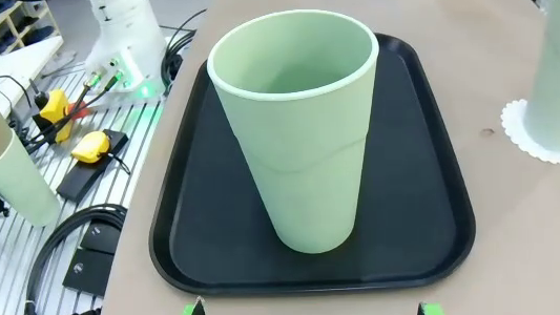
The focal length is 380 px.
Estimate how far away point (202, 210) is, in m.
0.33
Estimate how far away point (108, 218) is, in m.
0.50
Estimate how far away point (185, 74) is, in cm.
46.1
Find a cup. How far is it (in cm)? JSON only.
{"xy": [303, 122], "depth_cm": 16.9}
